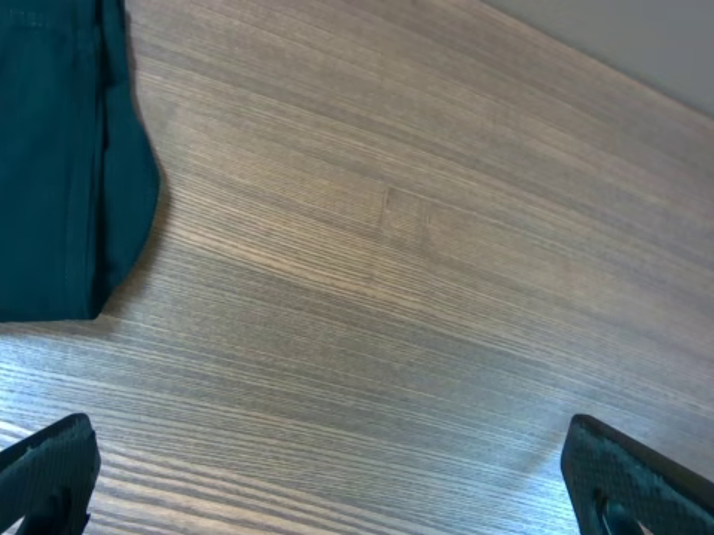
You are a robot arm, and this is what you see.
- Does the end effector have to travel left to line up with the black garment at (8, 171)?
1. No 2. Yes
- 2
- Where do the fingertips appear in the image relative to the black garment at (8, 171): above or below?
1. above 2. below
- 2
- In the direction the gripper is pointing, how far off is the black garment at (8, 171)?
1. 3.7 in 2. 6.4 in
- 2
